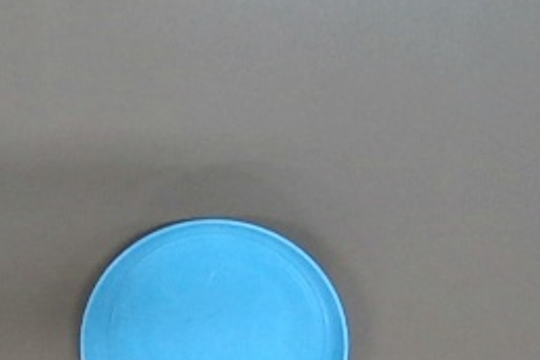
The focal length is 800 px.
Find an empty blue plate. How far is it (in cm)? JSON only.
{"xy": [212, 344], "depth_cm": 61.2}
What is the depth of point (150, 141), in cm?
58.4
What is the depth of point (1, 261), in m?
0.606
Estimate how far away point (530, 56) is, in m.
0.561
